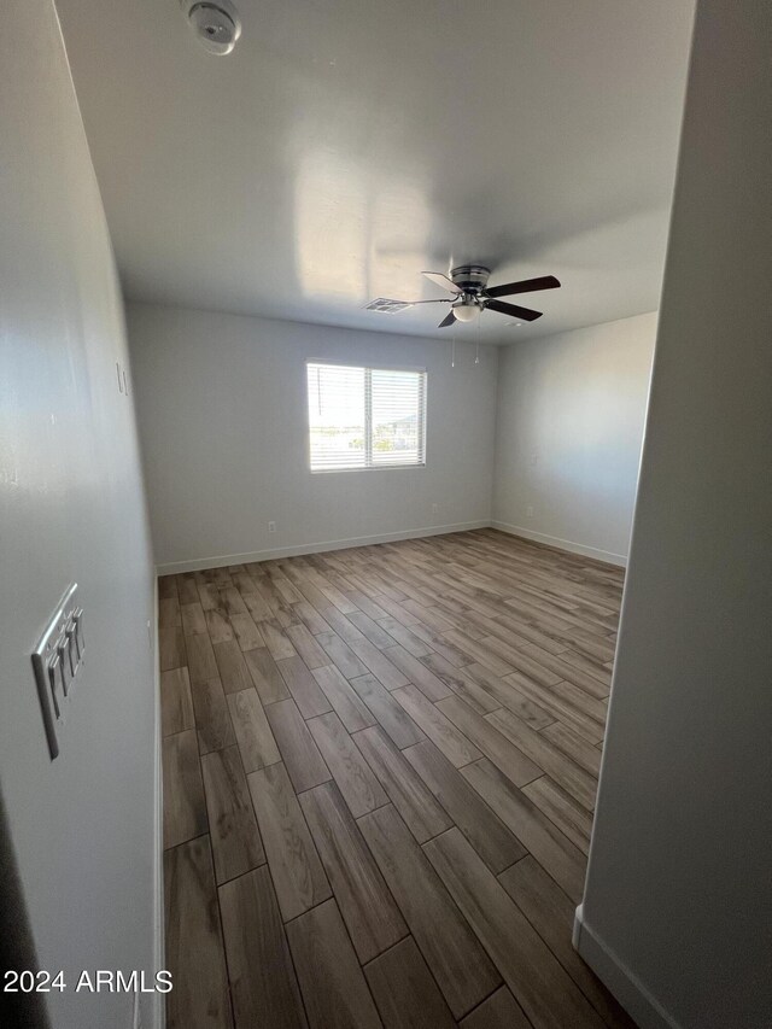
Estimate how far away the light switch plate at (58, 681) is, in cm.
53.3
